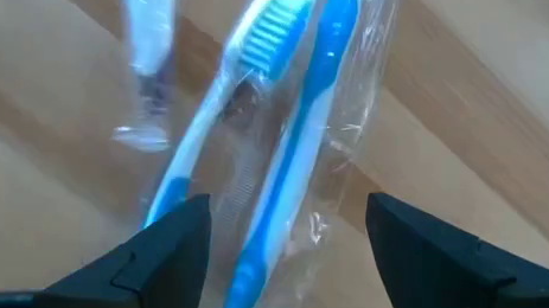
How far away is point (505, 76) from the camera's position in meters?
0.128

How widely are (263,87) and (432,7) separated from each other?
5.8 centimetres

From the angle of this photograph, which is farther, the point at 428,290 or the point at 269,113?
the point at 269,113

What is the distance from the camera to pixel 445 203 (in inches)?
5.04

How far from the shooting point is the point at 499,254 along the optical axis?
7.2 cm

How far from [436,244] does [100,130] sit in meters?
0.087

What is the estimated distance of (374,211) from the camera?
103 mm

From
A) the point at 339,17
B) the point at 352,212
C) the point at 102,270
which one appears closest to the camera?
the point at 102,270

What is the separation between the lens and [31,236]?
101mm

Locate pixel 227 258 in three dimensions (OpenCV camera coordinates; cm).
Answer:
(-1.4, 3.0, 11.2)

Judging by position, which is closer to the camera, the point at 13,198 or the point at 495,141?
the point at 13,198

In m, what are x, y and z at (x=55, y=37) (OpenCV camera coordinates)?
(-0.058, -0.031, 0.098)

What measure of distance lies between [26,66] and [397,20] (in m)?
0.105

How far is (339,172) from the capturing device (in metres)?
0.117

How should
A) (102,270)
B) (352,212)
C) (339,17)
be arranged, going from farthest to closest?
(352,212) > (339,17) > (102,270)

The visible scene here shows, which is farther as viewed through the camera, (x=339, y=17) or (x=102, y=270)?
(x=339, y=17)

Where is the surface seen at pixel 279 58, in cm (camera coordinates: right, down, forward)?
(0.1, -2.4, 9.8)

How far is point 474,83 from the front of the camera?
12.5 centimetres

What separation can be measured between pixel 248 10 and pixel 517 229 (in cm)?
11.7

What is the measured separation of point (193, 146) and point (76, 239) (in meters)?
0.042

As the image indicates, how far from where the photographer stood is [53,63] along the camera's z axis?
3.88 inches

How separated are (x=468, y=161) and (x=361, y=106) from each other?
44 mm

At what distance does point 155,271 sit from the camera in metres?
0.063
